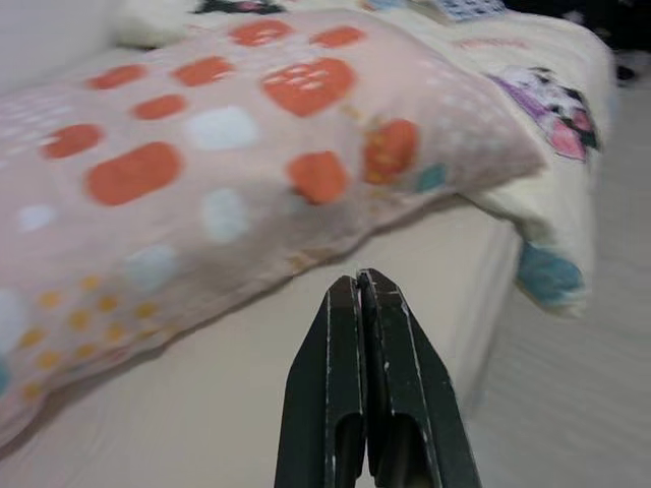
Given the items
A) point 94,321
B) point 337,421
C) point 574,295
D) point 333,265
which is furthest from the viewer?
point 574,295

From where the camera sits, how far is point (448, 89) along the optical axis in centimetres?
42.9

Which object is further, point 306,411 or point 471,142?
point 471,142

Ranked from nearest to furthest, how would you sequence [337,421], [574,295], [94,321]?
[337,421]
[94,321]
[574,295]

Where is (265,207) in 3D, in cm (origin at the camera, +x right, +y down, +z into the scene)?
(-5.4, -3.0, 35.6)

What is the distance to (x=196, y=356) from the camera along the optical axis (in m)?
0.37

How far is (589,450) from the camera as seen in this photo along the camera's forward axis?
2.657 ft

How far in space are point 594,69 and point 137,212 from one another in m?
0.86

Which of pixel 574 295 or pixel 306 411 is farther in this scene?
pixel 574 295

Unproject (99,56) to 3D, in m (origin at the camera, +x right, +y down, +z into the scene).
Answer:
(-0.476, -0.387, 0.852)

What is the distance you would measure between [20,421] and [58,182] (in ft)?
0.61

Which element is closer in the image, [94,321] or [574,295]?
[94,321]

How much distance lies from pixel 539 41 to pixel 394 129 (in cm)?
59.3

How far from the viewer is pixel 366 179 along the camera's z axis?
1.312 ft

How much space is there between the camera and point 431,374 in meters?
0.07

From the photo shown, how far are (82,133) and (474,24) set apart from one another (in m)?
0.78

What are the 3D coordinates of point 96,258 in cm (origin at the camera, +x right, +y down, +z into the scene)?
(-17.9, 1.2, 31.7)

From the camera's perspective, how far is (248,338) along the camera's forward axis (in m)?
0.38

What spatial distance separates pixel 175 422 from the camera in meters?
0.33

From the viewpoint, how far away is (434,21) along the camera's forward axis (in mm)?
845

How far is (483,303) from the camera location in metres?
0.43

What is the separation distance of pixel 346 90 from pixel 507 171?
8.57 inches

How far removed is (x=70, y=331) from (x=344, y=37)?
38.4 cm
